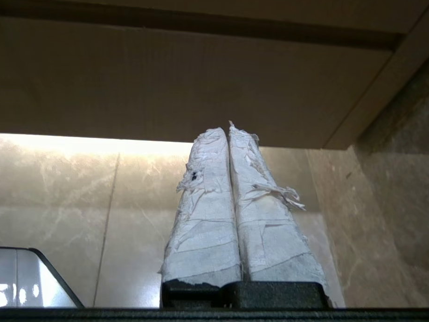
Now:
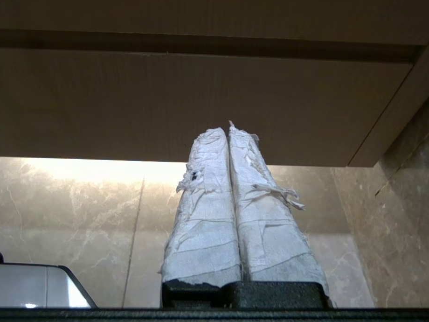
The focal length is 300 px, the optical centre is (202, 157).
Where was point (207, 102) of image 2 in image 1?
[186, 81]
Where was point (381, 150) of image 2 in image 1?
[355, 134]
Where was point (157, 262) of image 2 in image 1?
[133, 240]
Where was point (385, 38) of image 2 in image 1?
[369, 24]
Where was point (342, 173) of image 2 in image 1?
[317, 154]
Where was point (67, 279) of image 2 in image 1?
[39, 262]
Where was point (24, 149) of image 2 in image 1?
out of view
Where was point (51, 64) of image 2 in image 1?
[15, 33]
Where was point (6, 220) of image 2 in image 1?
out of view
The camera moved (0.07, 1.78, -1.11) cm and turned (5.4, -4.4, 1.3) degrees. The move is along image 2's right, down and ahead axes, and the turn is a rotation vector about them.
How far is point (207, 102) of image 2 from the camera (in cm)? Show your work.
Same point in image 1: (186, 81)
Lens distortion: small
Without the rotation = (186, 81) rotated by (-5.4, 4.4, -1.3) degrees = (208, 111)
Disparity in y = 111 - 102 = 9 px, too small to triangulate
Depth by eye ≈ 52.8 cm
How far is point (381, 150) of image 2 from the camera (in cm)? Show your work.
Same point in image 1: (355, 134)
Lens distortion: small
Without the rotation = (355, 134) rotated by (-5.4, 4.4, -1.3) degrees = (384, 158)
Disparity in y = 158 - 150 = 8 px, too small to triangulate
Depth by eye ≈ 61.9 cm
